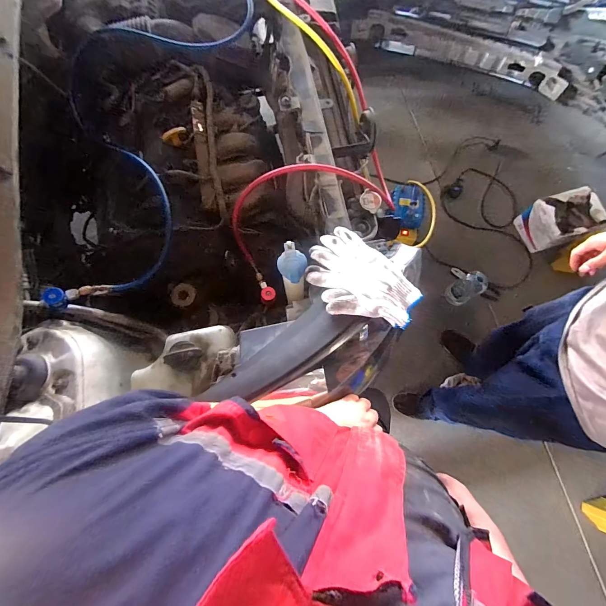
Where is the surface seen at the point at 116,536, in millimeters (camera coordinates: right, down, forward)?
(-93, 116, 160)

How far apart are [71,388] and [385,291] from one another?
22.75 inches

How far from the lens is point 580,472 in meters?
1.269

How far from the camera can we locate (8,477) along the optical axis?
0.566 feet

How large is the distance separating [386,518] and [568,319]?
0.625m

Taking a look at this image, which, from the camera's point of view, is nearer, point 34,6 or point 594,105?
point 34,6

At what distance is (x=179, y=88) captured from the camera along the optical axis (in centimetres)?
76.2

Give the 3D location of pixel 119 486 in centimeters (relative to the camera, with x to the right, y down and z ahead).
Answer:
(-10.4, 10.4, 18.3)

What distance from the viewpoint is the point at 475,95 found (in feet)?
6.080

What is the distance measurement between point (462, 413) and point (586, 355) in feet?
2.001

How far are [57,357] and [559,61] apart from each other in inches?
93.89

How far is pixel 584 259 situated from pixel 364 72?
182.4 centimetres

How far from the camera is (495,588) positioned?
0.253m

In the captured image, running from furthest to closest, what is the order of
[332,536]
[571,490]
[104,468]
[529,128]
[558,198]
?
[529,128] → [558,198] → [571,490] → [332,536] → [104,468]

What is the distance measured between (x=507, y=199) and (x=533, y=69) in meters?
0.725

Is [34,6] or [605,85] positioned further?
[605,85]

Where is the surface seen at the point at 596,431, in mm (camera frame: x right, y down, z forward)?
(511, 223, 563)

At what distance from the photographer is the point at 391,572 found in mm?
197

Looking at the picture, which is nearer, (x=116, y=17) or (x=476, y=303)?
(x=116, y=17)

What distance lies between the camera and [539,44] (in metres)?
1.611

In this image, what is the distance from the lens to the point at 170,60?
80.1 cm

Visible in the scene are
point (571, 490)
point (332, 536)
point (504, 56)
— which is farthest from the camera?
point (504, 56)

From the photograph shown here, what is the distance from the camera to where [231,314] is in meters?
0.799
